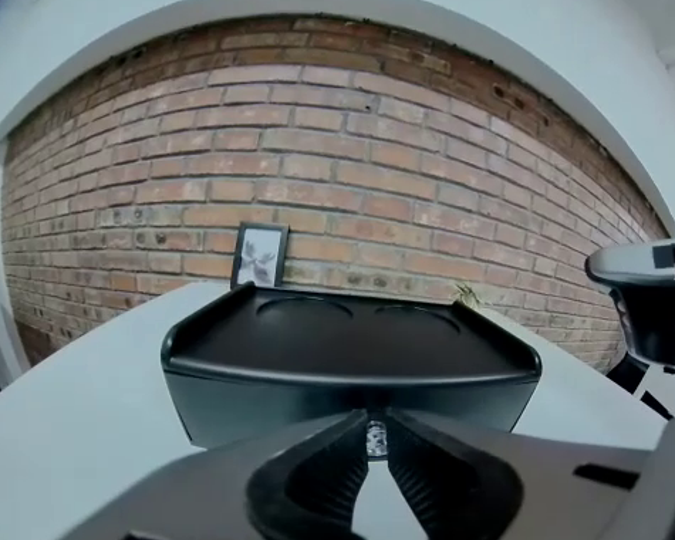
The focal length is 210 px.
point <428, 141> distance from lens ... 17.5 inches.
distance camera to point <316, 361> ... 4.8 inches.
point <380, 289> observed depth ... 19.9 inches.
